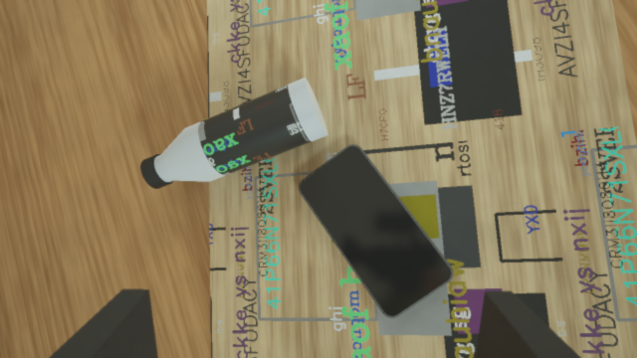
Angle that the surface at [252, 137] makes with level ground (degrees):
29
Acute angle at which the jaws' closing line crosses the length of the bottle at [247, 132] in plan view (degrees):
19
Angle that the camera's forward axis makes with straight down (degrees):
14
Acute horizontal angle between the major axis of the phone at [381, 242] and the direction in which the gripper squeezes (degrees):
54
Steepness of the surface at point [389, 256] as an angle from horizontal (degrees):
0
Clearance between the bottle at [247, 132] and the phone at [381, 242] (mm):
19
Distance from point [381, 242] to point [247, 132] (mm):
144
